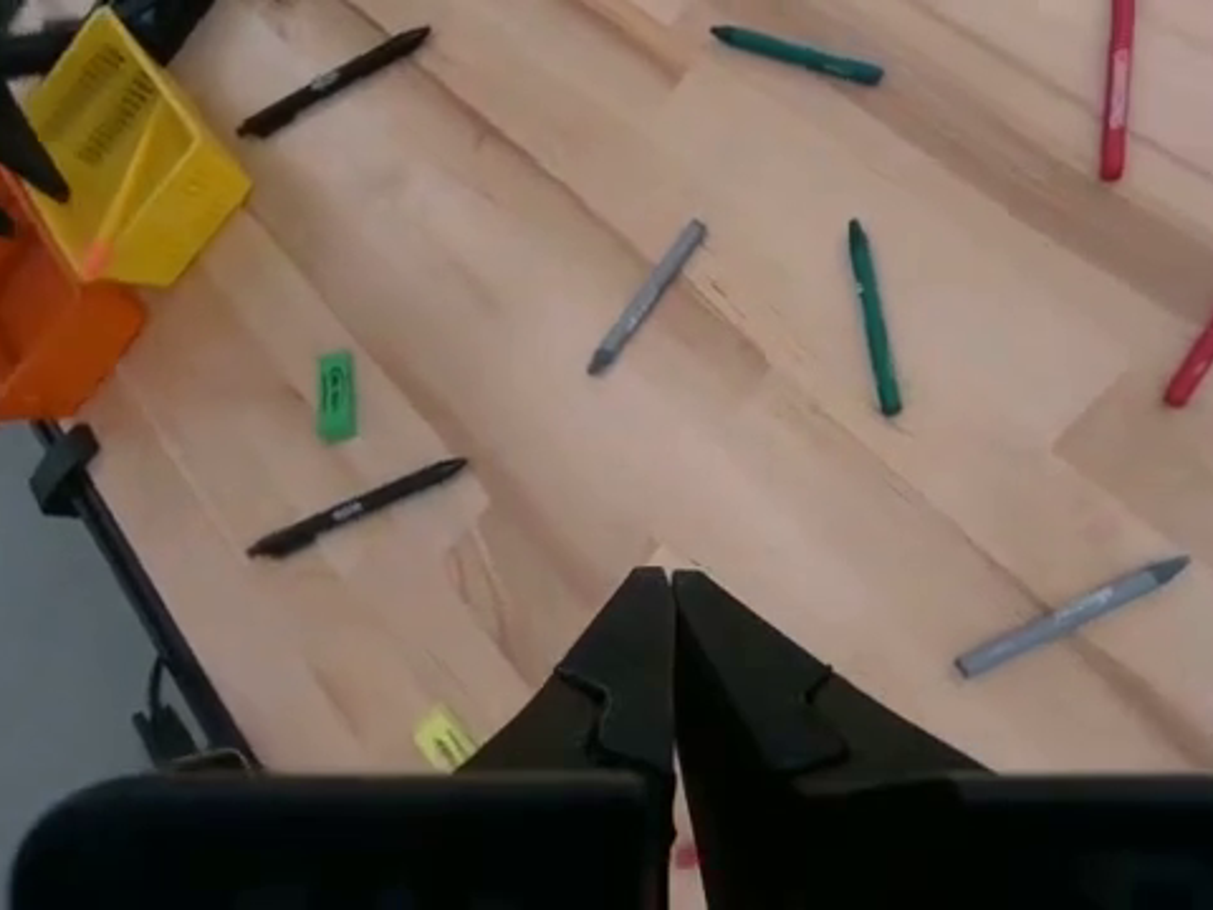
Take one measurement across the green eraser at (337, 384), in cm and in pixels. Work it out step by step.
True size ≈ 5.0 cm
Edge pixels: (337, 352), (337, 441)
Apparent size = 441 - 352 = 89 px
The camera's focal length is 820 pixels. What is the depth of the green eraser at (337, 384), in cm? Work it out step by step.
Distance from the camera = focal length × true size / apparent size = 820 × 5.0 / 89 = 46.1 cm
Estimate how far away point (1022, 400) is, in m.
0.324
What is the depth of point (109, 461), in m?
0.522
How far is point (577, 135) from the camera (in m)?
0.424
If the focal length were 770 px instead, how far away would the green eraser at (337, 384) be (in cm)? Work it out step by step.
Distance from the camera = focal length × true size / apparent size = 770 × 5.0 / 89 = 43.3 cm
